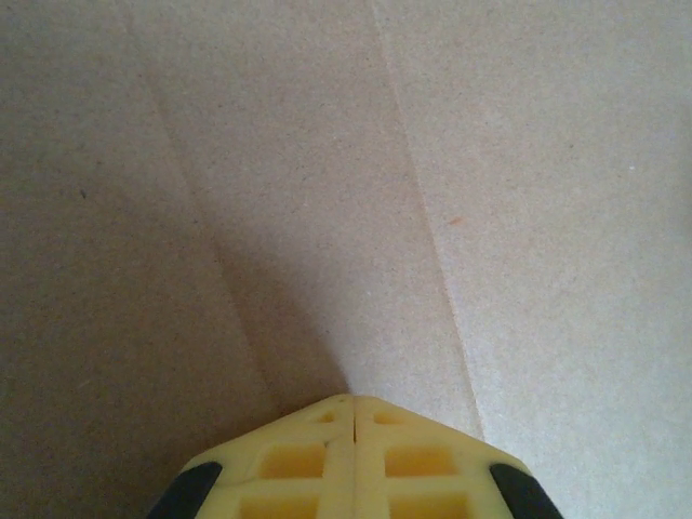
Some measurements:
> the cardboard at (324, 195) further than 4 cm from cam
Yep
> Work out which of the spot at (180, 296) and the spot at (430, 385) is closer to the camera.
The spot at (180, 296)
> how far is the spot at (330, 24) from the cardboard at (324, 195) in real life
(in centimeters)
3.6 cm
